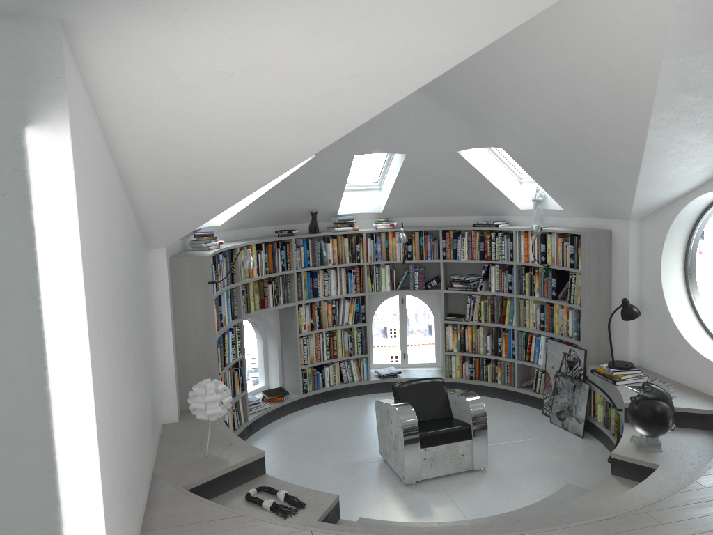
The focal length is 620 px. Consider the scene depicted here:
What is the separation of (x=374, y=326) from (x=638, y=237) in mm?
27265

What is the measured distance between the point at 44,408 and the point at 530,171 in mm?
4984

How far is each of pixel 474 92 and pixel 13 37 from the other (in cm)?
355

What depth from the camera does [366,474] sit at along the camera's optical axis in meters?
5.60

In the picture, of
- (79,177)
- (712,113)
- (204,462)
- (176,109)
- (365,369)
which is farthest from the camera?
(365,369)

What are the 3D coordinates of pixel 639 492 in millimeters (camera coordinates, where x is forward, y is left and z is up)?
(4102, -1881, -1615)

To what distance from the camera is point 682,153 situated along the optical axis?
4509 millimetres

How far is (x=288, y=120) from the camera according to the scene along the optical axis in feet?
10.9

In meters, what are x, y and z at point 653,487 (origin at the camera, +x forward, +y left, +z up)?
(4.16, -2.00, -1.61)

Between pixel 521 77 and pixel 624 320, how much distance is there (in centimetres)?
278

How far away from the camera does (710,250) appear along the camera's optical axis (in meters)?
30.6

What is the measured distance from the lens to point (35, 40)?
7.69ft

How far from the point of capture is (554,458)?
5772mm

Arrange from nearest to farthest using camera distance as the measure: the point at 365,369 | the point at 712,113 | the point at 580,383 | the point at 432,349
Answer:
the point at 712,113 < the point at 580,383 < the point at 365,369 < the point at 432,349

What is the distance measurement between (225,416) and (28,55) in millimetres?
4389

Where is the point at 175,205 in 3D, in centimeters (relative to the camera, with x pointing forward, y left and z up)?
(422, 124, 30)

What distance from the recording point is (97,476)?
255 centimetres

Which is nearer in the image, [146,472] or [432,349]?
[146,472]

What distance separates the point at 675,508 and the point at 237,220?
15.5ft

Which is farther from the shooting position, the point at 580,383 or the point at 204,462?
the point at 580,383

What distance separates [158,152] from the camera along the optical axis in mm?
3471

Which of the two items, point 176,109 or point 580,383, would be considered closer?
point 176,109

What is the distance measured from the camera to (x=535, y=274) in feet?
22.8
